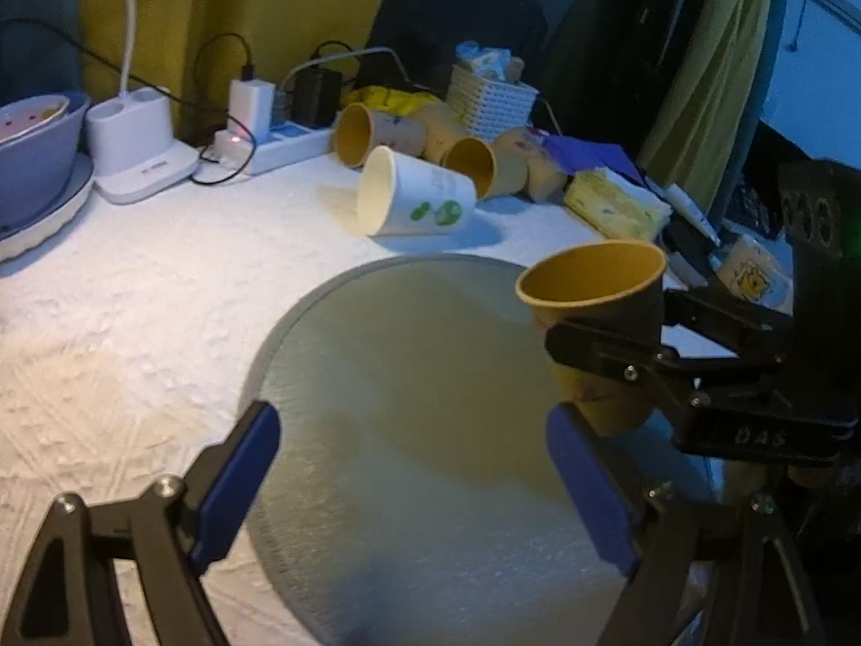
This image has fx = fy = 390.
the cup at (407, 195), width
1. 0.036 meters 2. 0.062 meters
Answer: 2
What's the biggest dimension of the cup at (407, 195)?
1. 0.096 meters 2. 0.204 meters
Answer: 1
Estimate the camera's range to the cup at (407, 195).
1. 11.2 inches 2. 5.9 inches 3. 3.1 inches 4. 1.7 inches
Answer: 1
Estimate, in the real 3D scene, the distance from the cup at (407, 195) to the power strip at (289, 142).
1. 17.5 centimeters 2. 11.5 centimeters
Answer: 1
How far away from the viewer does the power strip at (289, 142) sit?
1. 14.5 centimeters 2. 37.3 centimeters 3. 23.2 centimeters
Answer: 2
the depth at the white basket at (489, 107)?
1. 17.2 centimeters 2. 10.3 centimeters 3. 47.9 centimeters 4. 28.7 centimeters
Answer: 3
